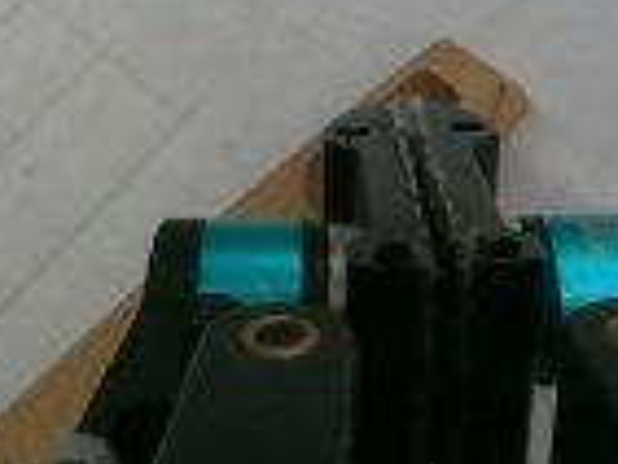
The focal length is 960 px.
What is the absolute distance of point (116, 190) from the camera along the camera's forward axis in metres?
0.14

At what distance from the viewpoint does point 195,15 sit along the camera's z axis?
0.14 meters

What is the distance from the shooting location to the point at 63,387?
107mm

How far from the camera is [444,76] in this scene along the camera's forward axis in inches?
5.03

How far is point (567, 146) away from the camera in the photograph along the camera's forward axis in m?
0.12

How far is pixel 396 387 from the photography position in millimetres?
74

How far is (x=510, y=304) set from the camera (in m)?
0.07

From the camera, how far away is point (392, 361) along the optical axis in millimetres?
74

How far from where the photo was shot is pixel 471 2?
0.13 meters
